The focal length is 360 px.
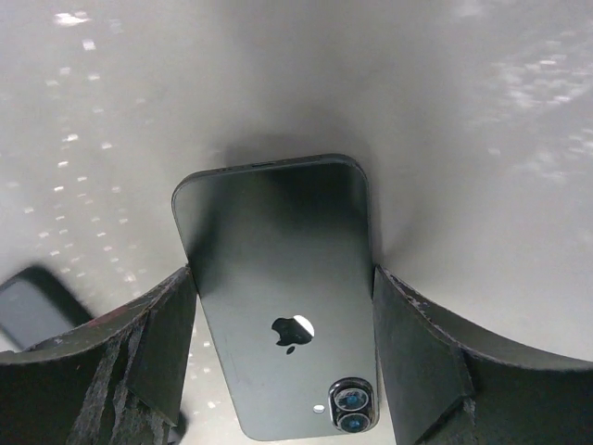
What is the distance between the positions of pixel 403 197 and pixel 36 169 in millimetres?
175

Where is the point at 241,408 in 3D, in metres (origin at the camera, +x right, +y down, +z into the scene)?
(-0.027, 0.091, 0.180)

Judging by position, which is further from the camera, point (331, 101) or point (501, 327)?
point (501, 327)

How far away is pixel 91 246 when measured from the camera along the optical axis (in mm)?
193

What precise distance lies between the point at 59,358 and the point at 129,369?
23mm

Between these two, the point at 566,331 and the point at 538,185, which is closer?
the point at 538,185

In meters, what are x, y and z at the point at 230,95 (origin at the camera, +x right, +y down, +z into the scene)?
(-0.024, -0.048, 0.132)

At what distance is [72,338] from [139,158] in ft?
0.32

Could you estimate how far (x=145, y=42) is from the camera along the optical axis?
132mm

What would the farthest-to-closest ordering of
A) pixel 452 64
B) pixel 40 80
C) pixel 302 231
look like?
pixel 40 80, pixel 302 231, pixel 452 64

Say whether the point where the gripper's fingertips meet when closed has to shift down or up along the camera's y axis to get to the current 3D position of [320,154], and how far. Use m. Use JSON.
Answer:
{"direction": "up", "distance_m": 0.046}

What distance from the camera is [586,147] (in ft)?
0.35

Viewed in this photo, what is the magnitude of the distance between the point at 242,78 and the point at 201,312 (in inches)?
4.76

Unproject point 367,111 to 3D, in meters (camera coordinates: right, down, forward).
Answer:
(0.024, -0.038, 0.121)

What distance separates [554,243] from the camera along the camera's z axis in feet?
0.40

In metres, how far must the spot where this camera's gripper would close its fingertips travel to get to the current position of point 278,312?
0.02

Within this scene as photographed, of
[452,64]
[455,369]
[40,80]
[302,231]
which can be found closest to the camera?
[455,369]

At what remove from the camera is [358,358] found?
16.1cm

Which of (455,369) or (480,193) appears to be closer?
(455,369)

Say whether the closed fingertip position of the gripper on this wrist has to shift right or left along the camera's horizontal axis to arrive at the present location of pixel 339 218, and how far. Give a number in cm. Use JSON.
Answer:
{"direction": "right", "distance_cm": 1.9}

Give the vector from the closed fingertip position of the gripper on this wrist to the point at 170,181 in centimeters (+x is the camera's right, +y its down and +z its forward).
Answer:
(-5.1, -3.9, 0.9)

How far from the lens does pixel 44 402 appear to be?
0.06 m

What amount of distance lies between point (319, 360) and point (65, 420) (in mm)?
116

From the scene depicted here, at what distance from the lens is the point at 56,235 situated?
0.20 metres

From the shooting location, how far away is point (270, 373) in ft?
0.55

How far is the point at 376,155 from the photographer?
0.416 ft

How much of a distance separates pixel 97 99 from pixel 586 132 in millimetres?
176
